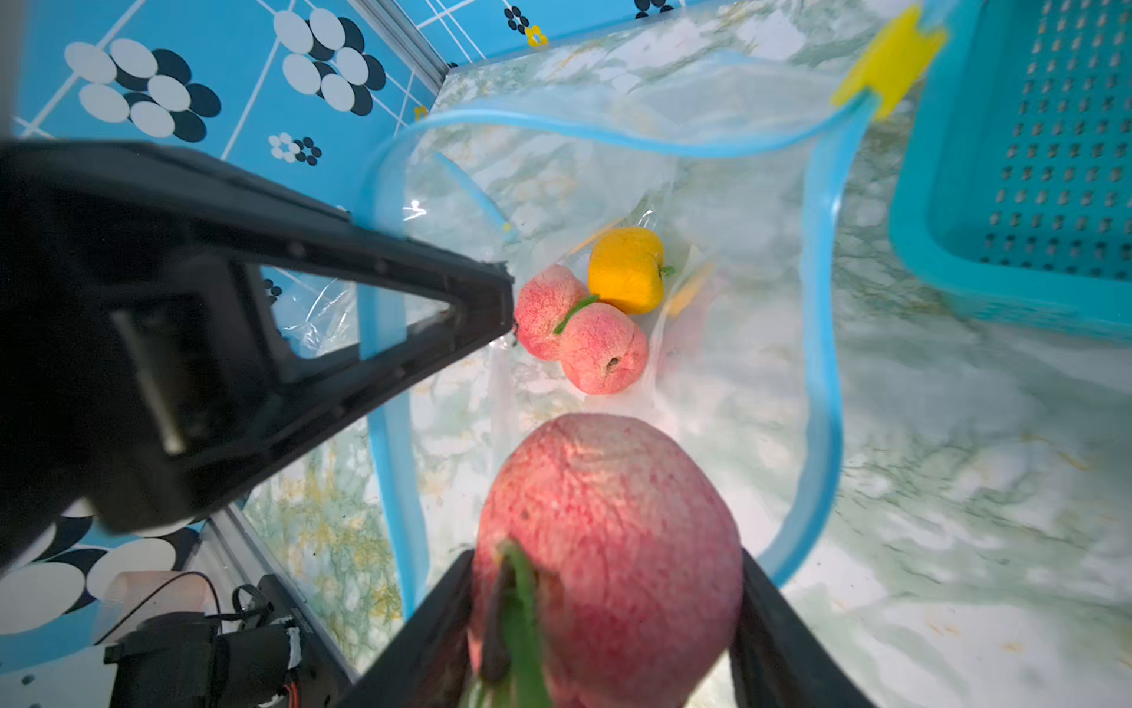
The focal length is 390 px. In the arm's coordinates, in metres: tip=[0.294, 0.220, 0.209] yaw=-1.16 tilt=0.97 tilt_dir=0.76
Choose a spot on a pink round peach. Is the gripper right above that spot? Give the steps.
Pink round peach: at (603, 352)
Going straight down, the gripper lands at: (590, 572)
Error right in the picture ≈ -0.057 m (as if seen from straight overhead; perspective puts the point's pixel right of the landing spot)
Error up in the picture ≈ 0.119 m
Picture right, in the arm's axes = (cos(yaw), sin(yaw)) = (cos(-1.16), sin(-1.16)) = (0.399, -0.917)
Picture up, in the arm's axes = (-sin(yaw), cos(yaw)) = (0.917, 0.399)
Move = error right × picture right + error up × picture up = -0.057 × (0.399, -0.917) + 0.119 × (0.917, 0.399) = (0.086, 0.100) m
New position = tip + move = (0.294, 0.220) + (0.086, 0.100) = (0.380, 0.320) m
Length of the move = √(0.086² + 0.100²) = 0.132 m
Lined up (within 0.02 m)? 0.132 ≥ 0.02, so no
